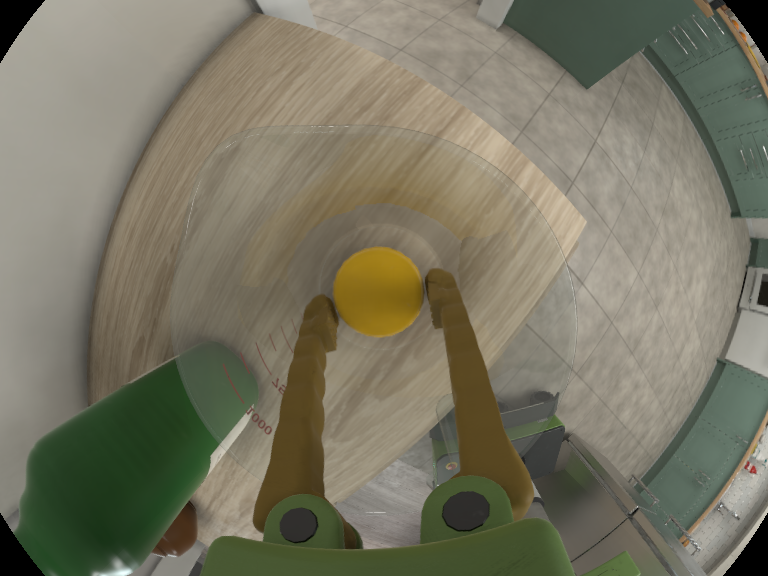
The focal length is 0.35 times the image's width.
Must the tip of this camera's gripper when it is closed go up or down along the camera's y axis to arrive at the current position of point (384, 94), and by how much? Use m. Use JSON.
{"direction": "up", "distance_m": 0.169}

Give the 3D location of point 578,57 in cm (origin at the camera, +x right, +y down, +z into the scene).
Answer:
(96.1, -113.9, 71.3)

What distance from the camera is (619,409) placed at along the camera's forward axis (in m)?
1.109

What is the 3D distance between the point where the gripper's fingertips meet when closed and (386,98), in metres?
0.165

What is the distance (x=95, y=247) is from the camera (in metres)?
0.194

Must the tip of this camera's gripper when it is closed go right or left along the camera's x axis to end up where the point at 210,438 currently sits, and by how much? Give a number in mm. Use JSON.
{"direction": "left", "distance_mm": 114}

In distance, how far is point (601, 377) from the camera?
1.076 m

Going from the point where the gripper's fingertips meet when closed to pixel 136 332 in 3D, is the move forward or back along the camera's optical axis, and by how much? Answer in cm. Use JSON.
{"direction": "forward", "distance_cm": 4.7}

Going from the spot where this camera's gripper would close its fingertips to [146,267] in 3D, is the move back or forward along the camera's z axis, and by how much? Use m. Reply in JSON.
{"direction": "forward", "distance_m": 0.035}

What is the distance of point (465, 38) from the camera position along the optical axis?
0.854 metres

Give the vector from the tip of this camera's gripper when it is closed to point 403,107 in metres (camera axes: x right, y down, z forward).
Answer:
(0.018, -0.156, 0.011)

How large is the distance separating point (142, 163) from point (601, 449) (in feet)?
7.717

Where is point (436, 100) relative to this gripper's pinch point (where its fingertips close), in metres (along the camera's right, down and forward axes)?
(0.046, -0.164, 0.010)

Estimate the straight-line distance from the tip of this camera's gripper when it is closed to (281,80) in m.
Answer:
0.218

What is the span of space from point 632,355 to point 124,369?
2.010 meters

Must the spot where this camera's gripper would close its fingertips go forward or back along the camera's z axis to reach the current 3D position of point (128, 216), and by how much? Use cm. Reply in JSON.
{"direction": "forward", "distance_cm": 2.8}

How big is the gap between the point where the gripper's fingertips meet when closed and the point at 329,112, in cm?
16.0

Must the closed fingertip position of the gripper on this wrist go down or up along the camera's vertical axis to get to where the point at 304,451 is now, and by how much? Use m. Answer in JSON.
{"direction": "down", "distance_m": 0.038}

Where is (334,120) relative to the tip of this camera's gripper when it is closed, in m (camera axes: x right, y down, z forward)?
(-0.038, -0.145, 0.014)

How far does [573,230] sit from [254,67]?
340mm
